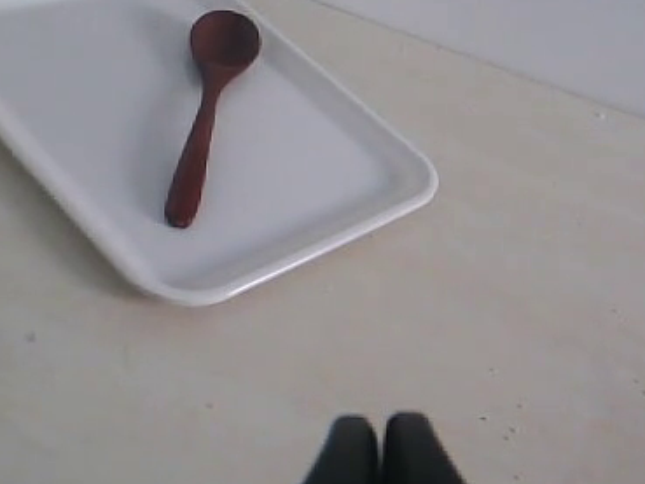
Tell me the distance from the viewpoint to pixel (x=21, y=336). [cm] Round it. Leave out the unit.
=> 36
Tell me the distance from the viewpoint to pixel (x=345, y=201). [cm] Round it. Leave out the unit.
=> 46
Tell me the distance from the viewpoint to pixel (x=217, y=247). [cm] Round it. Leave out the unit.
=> 42
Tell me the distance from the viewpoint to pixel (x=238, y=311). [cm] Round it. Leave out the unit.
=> 39
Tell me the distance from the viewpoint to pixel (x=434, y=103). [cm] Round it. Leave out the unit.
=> 56
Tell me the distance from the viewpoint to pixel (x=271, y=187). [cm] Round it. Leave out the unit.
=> 46
